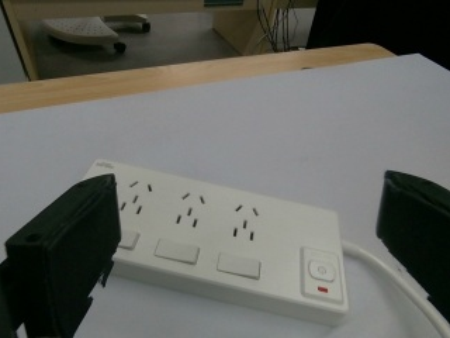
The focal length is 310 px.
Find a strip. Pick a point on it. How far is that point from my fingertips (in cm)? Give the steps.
Where the fingertips would meet: pixel (242, 189), depth ≈ 11.4 cm
Strip: pixel (221, 240), depth ≈ 22.4 cm
Ahead = object depth − fingertip depth = 22.4 − 11.4 = 11.0 cm
Right of the fingertips ≈ -0.6 cm
Down from the fingertips ≈ 4.4 cm
Distance = √(ahead² + right² + down²) = √(11.0² + (-0.6)² + 4.4²) = 11.9 cm
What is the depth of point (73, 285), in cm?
6.9
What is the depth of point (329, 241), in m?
0.236
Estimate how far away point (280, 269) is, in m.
0.214
